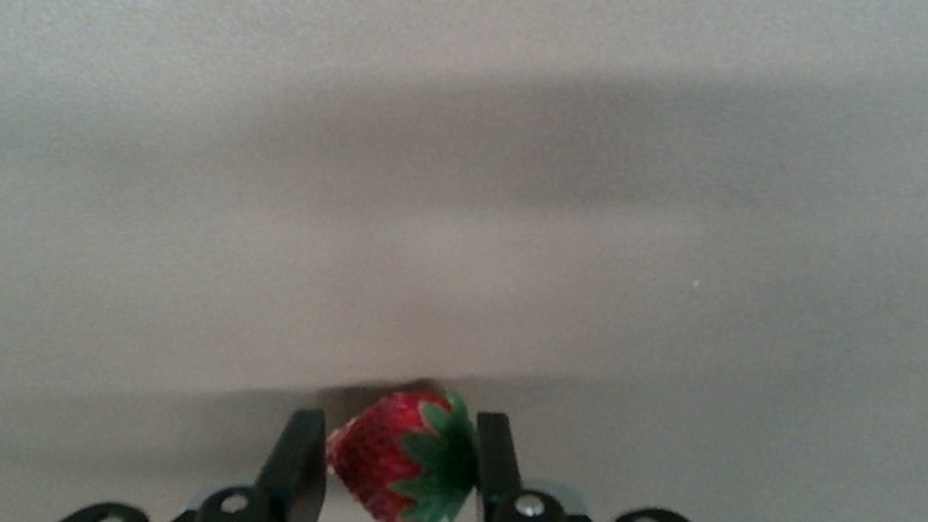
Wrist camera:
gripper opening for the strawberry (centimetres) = 3.0
